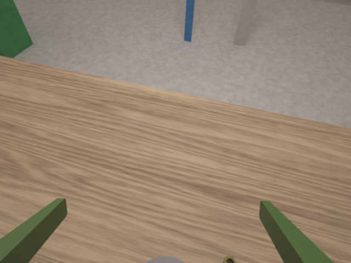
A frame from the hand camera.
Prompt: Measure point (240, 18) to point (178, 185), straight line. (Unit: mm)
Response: It comes to 2505mm.

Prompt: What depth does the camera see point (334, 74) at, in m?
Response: Roughly 2.353m.

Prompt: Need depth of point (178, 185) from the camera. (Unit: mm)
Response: The depth is 469mm.

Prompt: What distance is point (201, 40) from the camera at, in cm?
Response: Depth: 274.2cm.

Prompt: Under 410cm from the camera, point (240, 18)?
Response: yes

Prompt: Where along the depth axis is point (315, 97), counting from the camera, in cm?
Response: It's about 210.3cm away.

